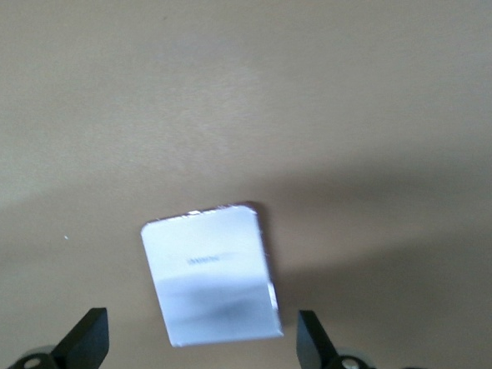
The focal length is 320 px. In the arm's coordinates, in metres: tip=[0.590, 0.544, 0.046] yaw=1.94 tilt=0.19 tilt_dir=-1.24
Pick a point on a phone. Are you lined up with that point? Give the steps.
Phone: at (213, 275)
Where the gripper would land: (218, 294)
Offset right in the picture: about -0.003 m
Offset up in the picture: about 0.011 m
Picture right, in the arm's axes = (cos(yaw), sin(yaw)) = (cos(1.94), sin(1.94)) = (-0.361, 0.933)
Picture up, in the arm's axes = (-sin(yaw), cos(yaw)) = (-0.933, -0.361)
Move = offset right * picture right + offset up * picture up = -0.003 * (-0.361, 0.933) + 0.011 * (-0.933, -0.361) = (-0.009, -0.007) m
New position = tip + move = (0.590, 0.544) + (-0.009, -0.007) = (0.581, 0.537) m
Distance to move = sqrt((-0.009)^2 + (-0.007)^2) = 0.011 m
Lined up (within 0.02 m)? 0.011 < 0.02, so yes
